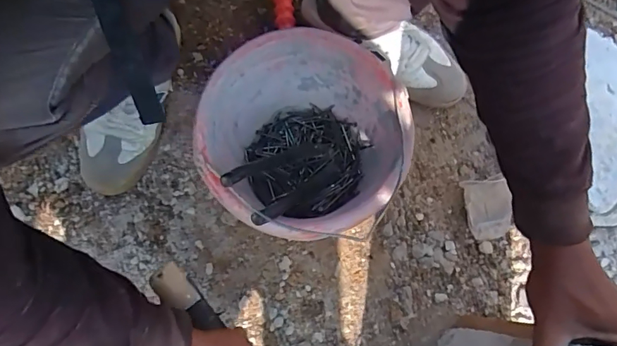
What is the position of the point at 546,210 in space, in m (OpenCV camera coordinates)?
(0.210, 0.033, 0.408)

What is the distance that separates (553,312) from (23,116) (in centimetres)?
43.6

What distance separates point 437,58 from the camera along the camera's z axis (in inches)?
27.26

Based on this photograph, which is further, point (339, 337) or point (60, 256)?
point (339, 337)

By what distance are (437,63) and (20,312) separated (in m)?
0.59

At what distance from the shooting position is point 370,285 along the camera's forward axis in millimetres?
649

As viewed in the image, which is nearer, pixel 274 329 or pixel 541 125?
pixel 541 125

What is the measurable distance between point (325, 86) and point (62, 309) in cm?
41.6

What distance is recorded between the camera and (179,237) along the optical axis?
0.62 meters

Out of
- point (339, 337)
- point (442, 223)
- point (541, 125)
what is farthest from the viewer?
point (442, 223)

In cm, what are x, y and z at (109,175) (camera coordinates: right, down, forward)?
(-26.0, 0.4, 60.6)

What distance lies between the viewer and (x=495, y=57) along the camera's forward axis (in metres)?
0.38

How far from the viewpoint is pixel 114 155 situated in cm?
61.0

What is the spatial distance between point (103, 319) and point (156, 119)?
7.36 inches

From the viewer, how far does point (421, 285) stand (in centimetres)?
65.8

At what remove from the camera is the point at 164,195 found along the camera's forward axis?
636 millimetres

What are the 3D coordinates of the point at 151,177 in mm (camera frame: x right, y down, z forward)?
(-218, 7, 643)

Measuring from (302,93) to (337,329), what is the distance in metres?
0.32

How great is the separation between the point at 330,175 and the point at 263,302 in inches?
7.58

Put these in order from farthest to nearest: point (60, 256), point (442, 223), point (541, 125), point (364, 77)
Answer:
point (442, 223), point (364, 77), point (541, 125), point (60, 256)

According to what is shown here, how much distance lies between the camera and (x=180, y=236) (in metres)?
0.62

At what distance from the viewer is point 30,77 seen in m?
0.33

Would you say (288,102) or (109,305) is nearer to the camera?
(109,305)
